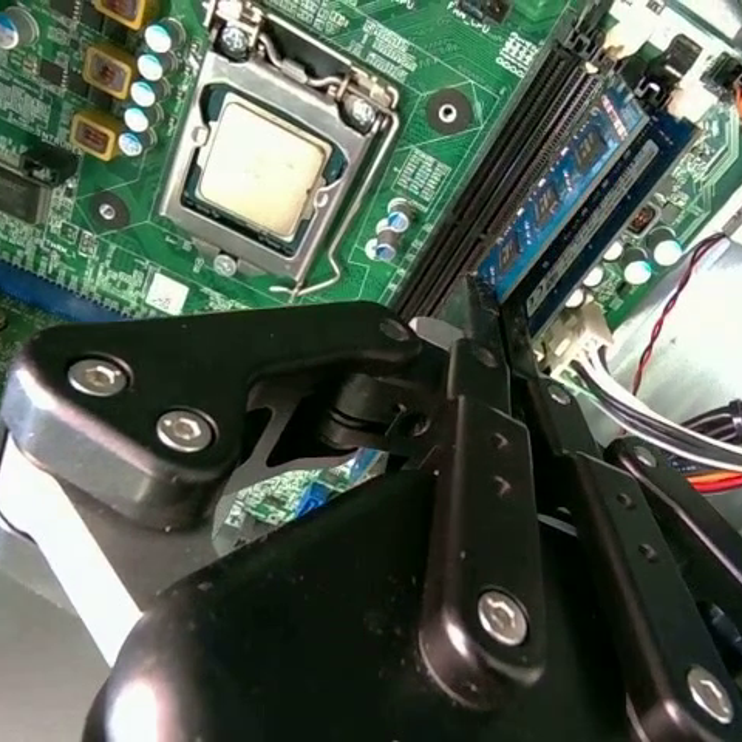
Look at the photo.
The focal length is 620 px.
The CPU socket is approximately 2.0 in in width.
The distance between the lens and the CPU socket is 6.5 in.
